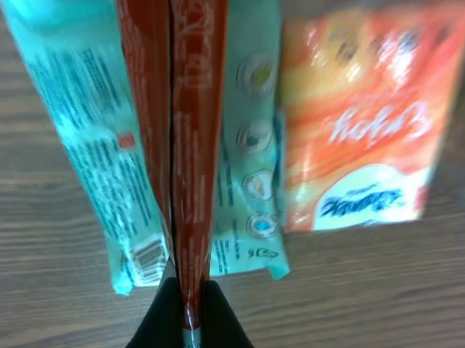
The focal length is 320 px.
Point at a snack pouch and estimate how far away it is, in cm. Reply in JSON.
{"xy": [372, 58], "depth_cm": 8.9}
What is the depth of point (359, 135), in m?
0.102
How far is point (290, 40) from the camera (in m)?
0.089
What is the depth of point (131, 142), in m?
0.102
